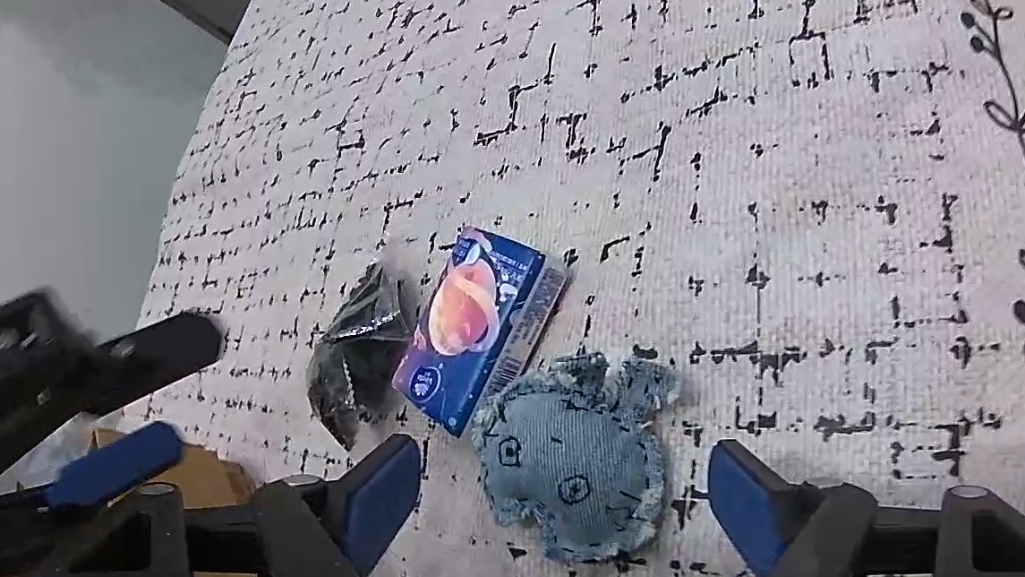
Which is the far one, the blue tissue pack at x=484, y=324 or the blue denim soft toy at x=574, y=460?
The blue tissue pack is further away.
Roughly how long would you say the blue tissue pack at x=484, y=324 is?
Estimated 67 mm.
